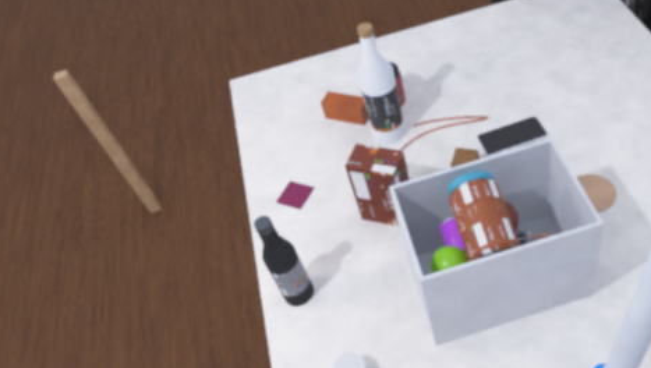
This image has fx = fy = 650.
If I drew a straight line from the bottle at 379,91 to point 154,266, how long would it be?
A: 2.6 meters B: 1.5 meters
B

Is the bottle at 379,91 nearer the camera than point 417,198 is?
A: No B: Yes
A

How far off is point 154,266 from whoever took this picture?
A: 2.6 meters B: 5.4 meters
A

